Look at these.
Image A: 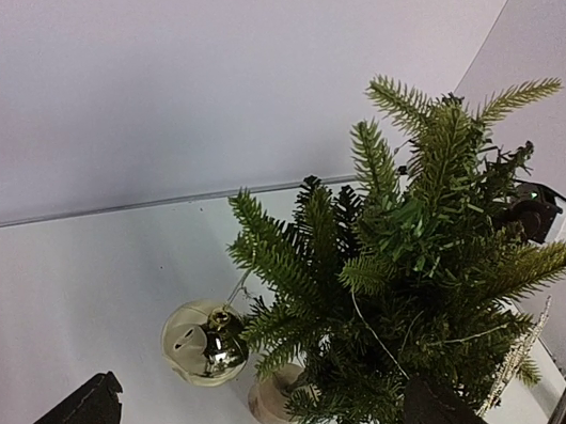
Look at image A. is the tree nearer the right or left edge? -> right
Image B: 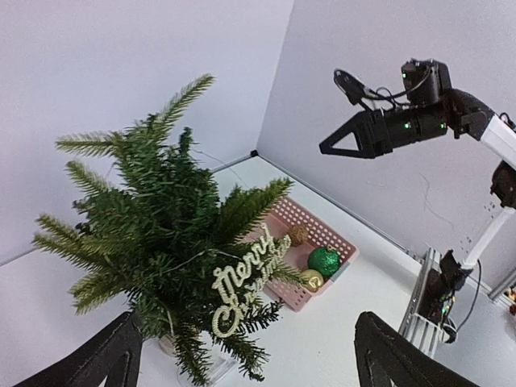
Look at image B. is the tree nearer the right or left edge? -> left
